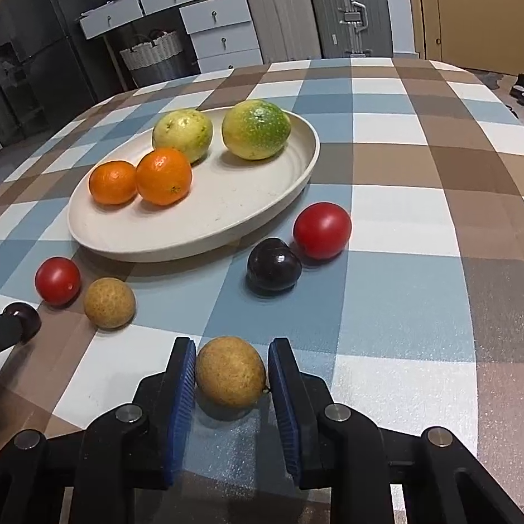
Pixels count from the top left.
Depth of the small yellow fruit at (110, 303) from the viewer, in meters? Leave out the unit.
0.170
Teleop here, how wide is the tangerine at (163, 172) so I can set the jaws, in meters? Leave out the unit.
0.039
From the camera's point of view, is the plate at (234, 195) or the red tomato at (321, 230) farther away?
plate
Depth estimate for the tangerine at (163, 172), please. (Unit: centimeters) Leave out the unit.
22.7
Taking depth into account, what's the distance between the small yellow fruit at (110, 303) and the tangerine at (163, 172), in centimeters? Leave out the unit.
10.2
